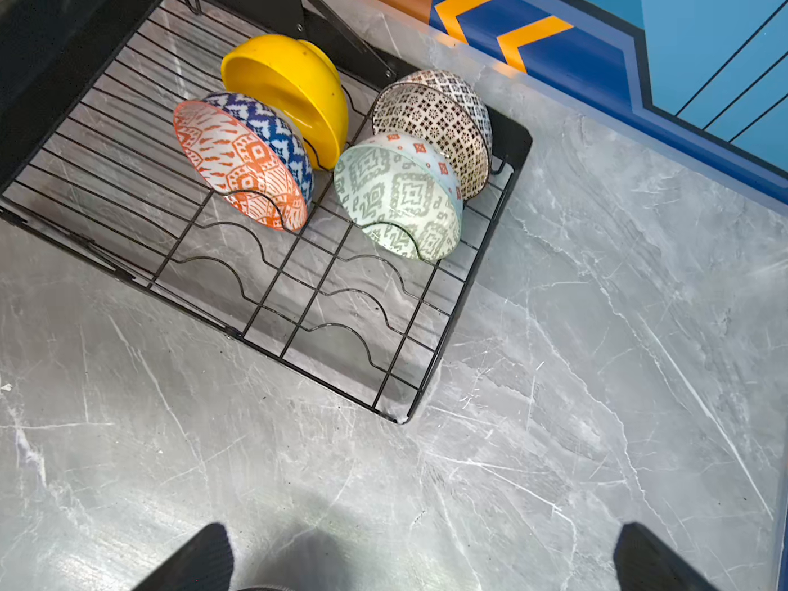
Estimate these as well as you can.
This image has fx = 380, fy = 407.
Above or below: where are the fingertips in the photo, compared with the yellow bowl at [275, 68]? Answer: The fingertips appear below the yellow bowl at [275, 68] in the photo.
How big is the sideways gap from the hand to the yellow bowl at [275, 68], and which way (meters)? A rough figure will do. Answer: Roughly 0.11 m to the left for the yellow bowl at [275, 68].
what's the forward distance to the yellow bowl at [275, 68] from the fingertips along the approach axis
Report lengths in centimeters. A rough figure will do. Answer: I'd say 28 cm.
